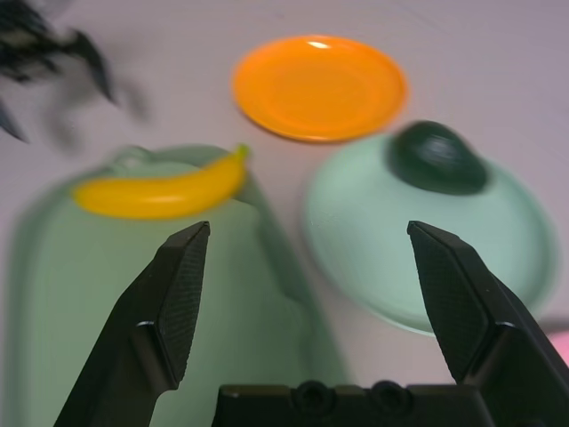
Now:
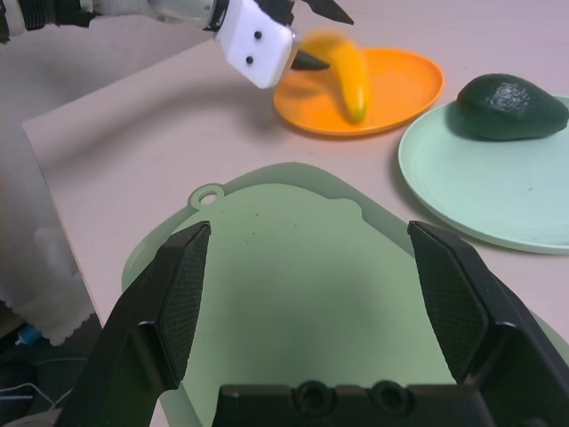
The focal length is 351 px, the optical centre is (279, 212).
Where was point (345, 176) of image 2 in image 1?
[264, 180]
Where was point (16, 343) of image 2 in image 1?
out of view
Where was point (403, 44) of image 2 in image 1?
[398, 44]
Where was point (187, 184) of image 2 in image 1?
[118, 139]
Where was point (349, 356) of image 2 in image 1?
hidden
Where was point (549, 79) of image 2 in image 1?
[508, 137]
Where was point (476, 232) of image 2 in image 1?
[342, 280]
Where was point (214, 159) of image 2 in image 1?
[155, 120]
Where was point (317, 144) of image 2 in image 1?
[257, 135]
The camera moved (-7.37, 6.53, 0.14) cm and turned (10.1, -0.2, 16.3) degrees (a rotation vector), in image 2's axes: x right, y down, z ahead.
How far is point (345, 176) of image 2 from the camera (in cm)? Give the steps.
In image 1: (264, 180)
Lens distortion: small
Corrected for the turn = (264, 180) rotated by (-10.1, 0.2, -16.3) degrees = (266, 247)
Parallax in x = 266 - 345 = -79 px
Pixels from centre = 266 - 279 = -13 px
Depth = (focal length · move right - pixels from centre · move ahead) / parallax = (351 · (-7.37) - (-13) · 0.14) / (-79) = (-2586.87 - (-1.82)) / (-79) = -2585.05 / (-79) = 32.7 cm
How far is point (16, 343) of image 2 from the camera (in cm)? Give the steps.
In image 1: out of view, so can't triangulate
Depth ≈ 119.5 cm
